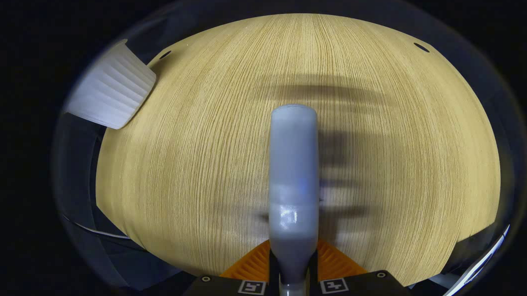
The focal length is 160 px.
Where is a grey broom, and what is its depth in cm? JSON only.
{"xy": [293, 186], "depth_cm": 9.8}
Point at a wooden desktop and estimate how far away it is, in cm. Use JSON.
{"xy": [192, 160], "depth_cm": 16.6}
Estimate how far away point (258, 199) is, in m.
0.151
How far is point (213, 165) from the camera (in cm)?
16.2
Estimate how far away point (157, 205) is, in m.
0.166
